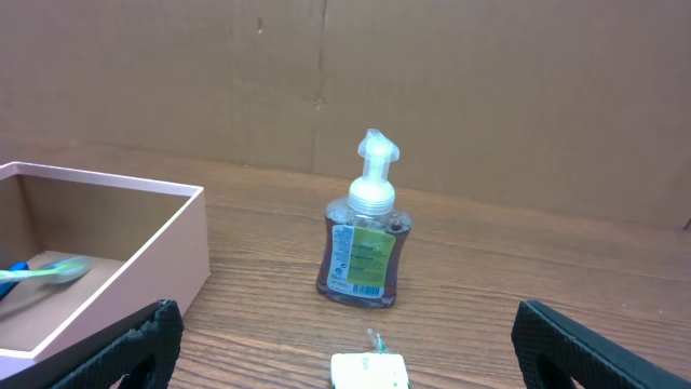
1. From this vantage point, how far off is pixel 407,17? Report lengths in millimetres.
513
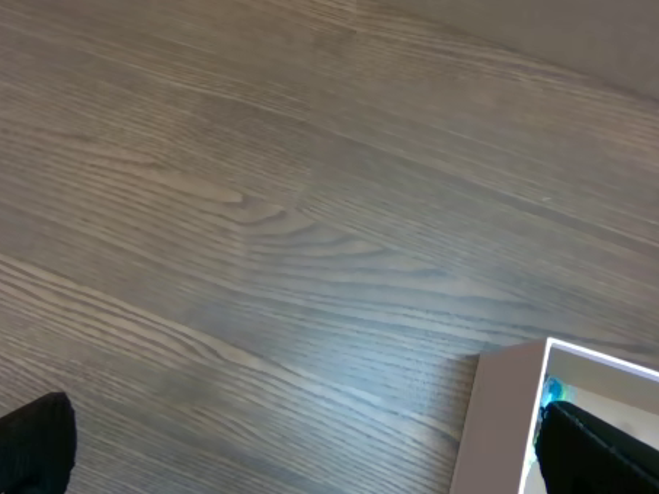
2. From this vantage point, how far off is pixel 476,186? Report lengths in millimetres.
438
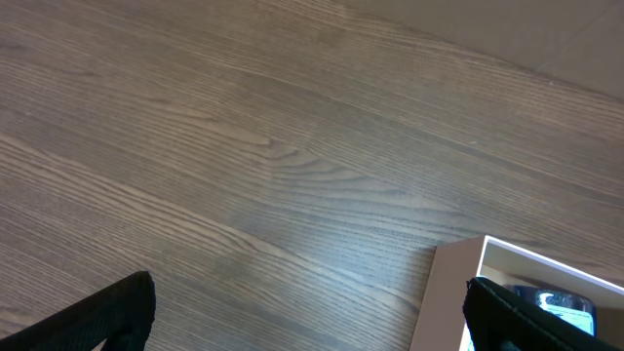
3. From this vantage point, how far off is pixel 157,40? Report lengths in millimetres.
451
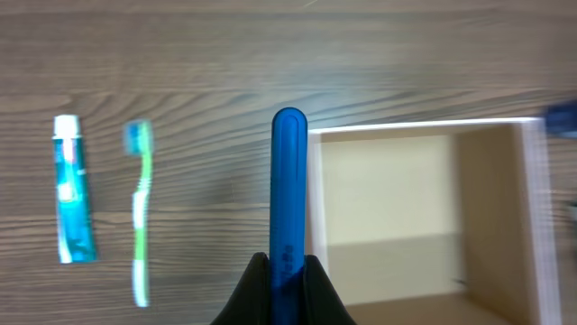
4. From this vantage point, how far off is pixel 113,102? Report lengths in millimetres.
304
